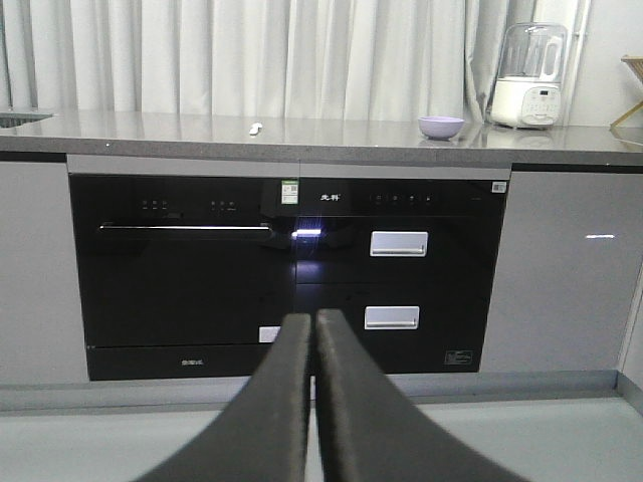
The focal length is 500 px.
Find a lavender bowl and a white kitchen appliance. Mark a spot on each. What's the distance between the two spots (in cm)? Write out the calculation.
Lavender bowl: pixel (438, 128), depth ≈ 142.4 cm
White kitchen appliance: pixel (516, 102), depth ≈ 168.2 cm
Gap in the image plane ≈ 35.1 cm
Depth gap = 168.2 − 142.4 = 25.8 cm
Total distance = √(gap in the image plane² + depth gap²) = √(35.1² + 25.8²) = 43.6 cm
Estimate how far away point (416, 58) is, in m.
1.876
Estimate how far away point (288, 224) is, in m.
1.366
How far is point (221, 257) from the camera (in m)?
1.369
